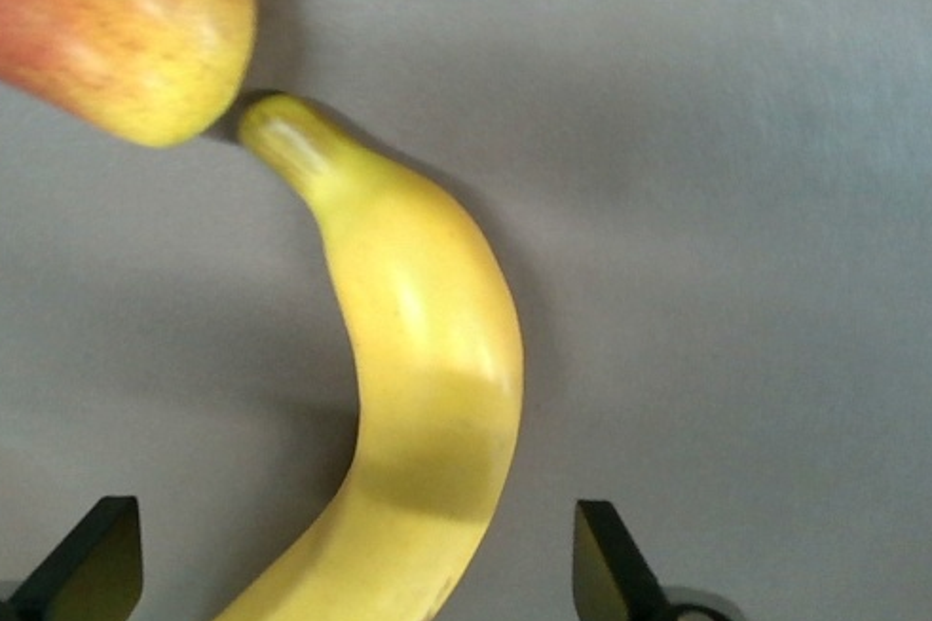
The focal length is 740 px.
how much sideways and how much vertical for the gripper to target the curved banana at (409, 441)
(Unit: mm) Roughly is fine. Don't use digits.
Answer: twelve millimetres right and twenty-three millimetres up
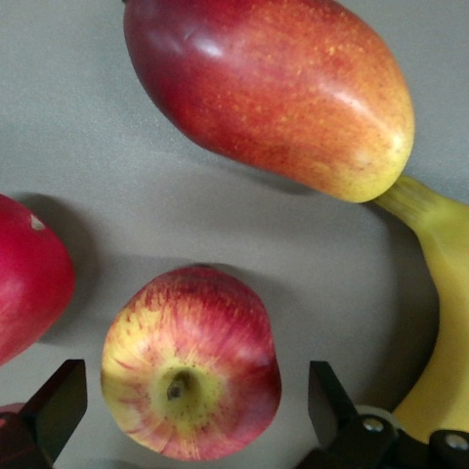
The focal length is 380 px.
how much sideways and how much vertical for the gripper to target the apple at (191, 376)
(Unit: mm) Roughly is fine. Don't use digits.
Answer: one millimetre left and fourteen millimetres up
